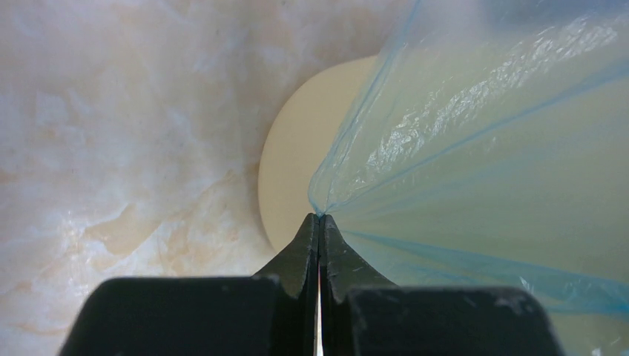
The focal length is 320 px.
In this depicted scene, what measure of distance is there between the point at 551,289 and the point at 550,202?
0.07 m

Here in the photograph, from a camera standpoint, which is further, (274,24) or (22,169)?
(274,24)

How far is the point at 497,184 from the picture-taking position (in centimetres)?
24.1

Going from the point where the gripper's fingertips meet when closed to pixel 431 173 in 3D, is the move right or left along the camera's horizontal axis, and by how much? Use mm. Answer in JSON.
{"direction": "right", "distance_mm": 81}

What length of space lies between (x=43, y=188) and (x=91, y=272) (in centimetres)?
5.7

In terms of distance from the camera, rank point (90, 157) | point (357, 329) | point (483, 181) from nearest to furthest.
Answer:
point (357, 329), point (90, 157), point (483, 181)

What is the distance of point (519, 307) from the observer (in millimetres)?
31

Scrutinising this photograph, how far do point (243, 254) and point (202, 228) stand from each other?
4.5 centimetres

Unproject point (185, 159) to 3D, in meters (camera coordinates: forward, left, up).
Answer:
(0.219, 0.092, 0.013)

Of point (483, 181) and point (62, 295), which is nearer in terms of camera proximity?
point (62, 295)

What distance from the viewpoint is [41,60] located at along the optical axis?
16.1cm

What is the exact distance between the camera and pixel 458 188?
0.776ft

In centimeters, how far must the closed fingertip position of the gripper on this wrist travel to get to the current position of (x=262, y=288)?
11.7

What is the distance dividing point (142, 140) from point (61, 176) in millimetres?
45

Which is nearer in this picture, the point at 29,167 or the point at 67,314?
the point at 29,167

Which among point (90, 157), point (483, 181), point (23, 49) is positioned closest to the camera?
point (23, 49)

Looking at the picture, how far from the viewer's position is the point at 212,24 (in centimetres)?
21.5

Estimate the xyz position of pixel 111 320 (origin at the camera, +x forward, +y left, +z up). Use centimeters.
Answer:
(3.0, 2.0, -1.4)

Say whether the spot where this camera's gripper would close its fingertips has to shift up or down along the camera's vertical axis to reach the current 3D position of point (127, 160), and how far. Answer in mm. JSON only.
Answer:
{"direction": "up", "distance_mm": 30}

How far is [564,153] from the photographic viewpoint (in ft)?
0.79

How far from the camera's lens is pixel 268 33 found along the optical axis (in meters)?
0.24

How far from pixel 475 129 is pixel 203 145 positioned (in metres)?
0.20

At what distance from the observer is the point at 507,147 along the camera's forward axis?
0.24m

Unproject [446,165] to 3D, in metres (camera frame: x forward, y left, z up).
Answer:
(0.233, -0.093, 0.010)

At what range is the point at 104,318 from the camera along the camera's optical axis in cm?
3.0

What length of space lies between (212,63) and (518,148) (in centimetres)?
23.3

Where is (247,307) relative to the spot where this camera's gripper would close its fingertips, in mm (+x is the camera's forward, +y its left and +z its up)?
(-118, 7, 7)
